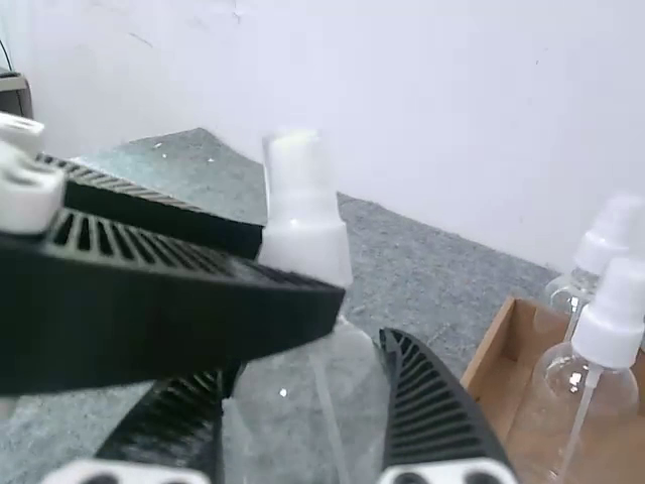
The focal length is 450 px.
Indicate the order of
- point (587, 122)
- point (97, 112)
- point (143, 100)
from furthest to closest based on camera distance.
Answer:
point (97, 112), point (143, 100), point (587, 122)

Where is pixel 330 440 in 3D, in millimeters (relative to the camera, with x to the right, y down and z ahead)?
(-1, 45, 105)

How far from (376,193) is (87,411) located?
14.49 inches

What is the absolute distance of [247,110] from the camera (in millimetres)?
623

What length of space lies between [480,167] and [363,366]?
0.382m

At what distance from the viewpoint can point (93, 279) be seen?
0.061 metres

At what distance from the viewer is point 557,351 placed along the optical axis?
0.654 feet

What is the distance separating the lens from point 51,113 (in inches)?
38.81

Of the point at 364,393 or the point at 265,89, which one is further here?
the point at 265,89

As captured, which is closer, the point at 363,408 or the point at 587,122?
the point at 363,408

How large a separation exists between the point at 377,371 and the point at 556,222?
37.1 cm

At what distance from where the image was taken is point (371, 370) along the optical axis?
110 mm

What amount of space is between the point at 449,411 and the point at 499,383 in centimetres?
23.8

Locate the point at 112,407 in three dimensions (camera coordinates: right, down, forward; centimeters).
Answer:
(-13.0, 9.7, 26.9)

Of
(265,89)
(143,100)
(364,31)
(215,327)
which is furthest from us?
(143,100)

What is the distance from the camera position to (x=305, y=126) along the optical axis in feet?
1.864

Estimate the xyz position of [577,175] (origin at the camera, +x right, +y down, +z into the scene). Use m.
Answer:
(0.214, -0.059, 0.399)

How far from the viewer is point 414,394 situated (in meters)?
0.097

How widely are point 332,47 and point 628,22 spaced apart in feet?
0.934

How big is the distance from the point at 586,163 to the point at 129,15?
2.243ft

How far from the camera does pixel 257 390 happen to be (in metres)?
0.103

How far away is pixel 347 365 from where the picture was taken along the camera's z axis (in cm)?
10.6

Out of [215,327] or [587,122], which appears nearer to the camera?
[215,327]
